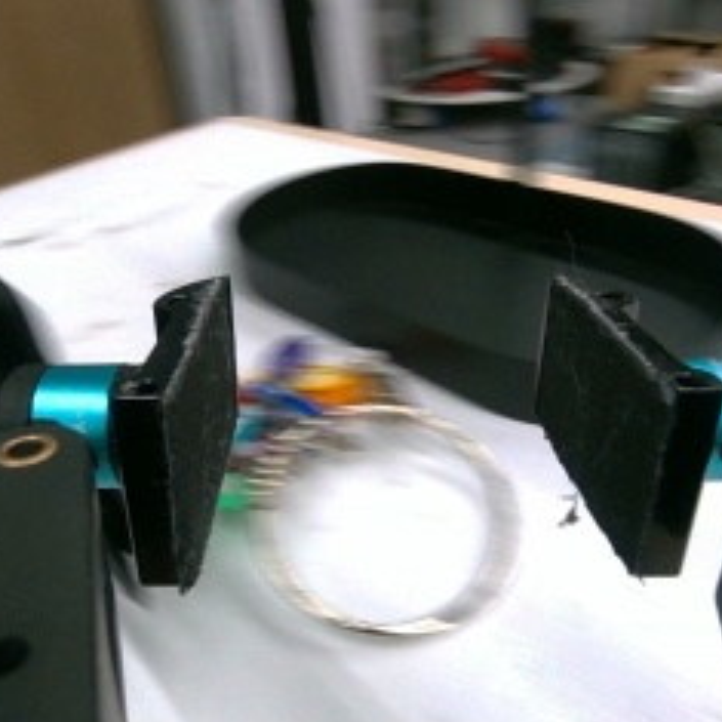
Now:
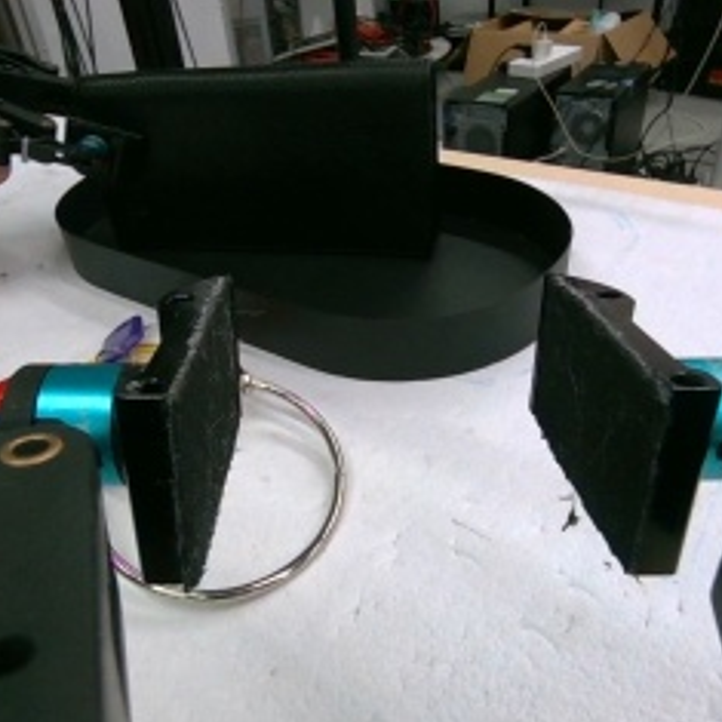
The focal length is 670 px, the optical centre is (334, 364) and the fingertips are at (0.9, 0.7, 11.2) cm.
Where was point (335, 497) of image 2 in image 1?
[488, 541]
